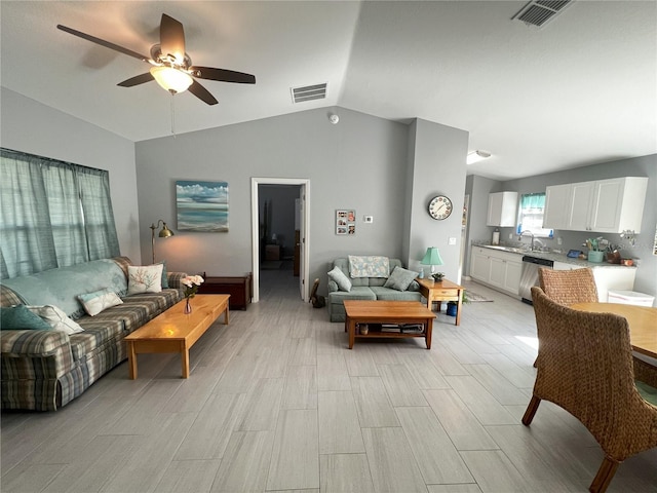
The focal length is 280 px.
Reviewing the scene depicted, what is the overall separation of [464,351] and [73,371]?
3736 millimetres

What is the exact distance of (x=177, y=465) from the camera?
168cm

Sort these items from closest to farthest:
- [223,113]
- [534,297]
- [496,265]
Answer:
[534,297], [223,113], [496,265]

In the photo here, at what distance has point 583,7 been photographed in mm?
1956

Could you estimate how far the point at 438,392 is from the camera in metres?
2.44

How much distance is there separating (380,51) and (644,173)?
4156 millimetres

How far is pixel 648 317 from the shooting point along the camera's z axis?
2.18 meters

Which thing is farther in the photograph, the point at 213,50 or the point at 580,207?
the point at 580,207

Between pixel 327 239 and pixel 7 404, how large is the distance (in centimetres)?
390

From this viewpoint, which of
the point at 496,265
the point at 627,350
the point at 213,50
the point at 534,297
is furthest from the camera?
the point at 496,265

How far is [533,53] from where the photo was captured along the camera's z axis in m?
2.49

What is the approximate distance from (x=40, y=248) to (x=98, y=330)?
4.02 feet

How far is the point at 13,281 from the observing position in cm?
251

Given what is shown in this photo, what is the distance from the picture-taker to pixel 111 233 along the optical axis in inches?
155

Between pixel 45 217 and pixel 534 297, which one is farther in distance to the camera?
pixel 45 217

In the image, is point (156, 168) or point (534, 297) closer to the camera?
point (534, 297)

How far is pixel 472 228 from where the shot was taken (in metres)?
6.75

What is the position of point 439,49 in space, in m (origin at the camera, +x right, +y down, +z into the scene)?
(1.09, -1.92, 2.71)

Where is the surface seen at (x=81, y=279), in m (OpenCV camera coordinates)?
(-2.71, 0.37, 3.06)

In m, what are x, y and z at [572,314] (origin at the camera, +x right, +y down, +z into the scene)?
(1.37, 0.38, 1.56)

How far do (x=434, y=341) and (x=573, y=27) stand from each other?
126 inches

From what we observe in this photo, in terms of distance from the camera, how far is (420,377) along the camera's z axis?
2672 mm

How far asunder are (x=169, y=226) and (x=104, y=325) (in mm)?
2363
